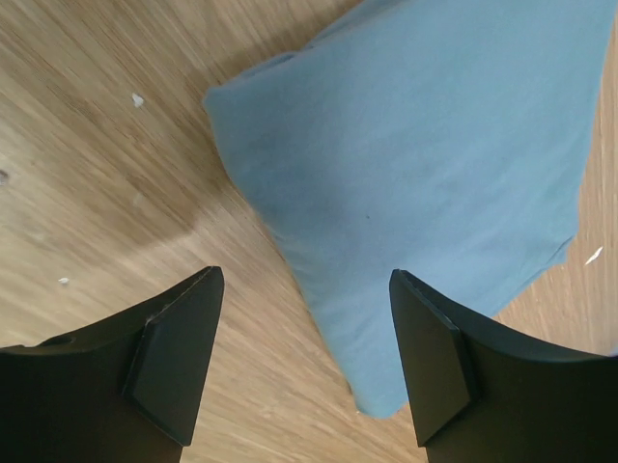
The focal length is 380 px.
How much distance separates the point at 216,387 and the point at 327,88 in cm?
16.9

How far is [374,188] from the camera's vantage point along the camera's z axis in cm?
17.7

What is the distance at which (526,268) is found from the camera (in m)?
0.287

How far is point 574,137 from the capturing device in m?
0.238

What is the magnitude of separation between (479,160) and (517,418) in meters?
0.169

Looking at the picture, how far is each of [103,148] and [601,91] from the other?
0.338 metres

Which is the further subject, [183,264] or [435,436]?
[183,264]

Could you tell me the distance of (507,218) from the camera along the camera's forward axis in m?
0.242

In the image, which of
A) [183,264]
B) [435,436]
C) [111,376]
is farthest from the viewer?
[183,264]

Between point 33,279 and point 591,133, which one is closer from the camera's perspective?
point 33,279

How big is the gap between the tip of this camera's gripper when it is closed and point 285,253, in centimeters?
3.5

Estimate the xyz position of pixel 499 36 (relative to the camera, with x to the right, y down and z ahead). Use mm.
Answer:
(87, -90, 173)

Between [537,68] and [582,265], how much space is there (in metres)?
0.298

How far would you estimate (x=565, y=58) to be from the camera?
0.661 ft

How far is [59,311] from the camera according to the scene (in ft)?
0.500

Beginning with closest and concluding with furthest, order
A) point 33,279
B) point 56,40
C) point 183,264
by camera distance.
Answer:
point 56,40
point 33,279
point 183,264

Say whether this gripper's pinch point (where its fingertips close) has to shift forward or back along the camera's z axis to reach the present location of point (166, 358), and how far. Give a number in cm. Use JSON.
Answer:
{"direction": "back", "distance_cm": 5.6}

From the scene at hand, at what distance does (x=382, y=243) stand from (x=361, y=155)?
53 millimetres

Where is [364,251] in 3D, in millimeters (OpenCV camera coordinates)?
(28, 10, 193)

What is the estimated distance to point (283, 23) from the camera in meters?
0.150

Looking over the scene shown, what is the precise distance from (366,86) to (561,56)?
0.127 metres

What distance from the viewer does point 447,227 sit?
21.6cm

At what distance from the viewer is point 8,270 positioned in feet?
0.450

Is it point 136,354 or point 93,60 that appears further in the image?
point 93,60

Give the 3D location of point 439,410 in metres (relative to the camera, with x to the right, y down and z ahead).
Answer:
(0.032, 0.044, 0.092)

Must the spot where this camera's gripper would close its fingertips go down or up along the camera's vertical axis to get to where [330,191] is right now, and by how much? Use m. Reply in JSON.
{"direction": "up", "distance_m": 0.035}

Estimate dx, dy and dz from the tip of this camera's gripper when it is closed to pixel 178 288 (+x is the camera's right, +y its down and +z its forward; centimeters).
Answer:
(-3.8, 0.0, -3.3)
